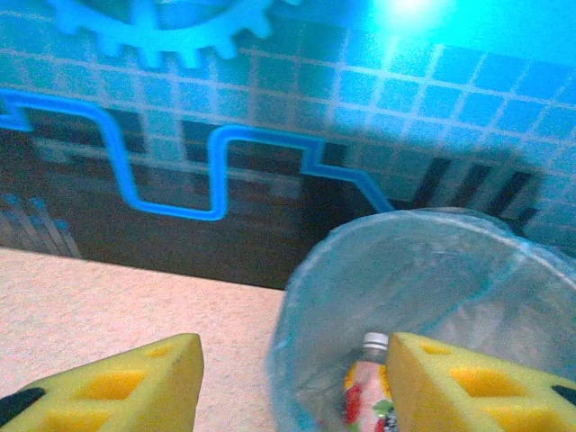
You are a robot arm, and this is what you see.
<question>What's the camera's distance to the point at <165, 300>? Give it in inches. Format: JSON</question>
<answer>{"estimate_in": 21.1}</answer>
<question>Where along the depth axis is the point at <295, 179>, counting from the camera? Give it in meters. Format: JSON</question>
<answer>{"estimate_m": 0.400}</answer>
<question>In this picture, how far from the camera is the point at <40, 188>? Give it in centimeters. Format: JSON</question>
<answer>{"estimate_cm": 45.3}</answer>
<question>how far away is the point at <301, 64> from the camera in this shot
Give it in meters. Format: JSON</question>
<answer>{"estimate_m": 0.305}</answer>
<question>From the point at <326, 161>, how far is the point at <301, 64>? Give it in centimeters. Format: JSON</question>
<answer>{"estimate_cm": 10.7}</answer>
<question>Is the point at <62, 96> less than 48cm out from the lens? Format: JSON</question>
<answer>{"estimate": true}</answer>
